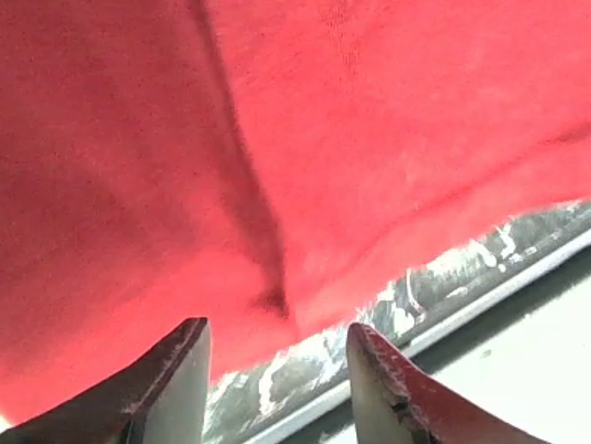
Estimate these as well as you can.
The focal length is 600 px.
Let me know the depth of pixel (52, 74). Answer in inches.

4.7 inches.

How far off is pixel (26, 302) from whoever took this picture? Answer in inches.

5.8 inches.

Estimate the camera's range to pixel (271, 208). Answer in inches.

6.5 inches.

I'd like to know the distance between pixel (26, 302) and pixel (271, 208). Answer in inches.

2.7 inches.

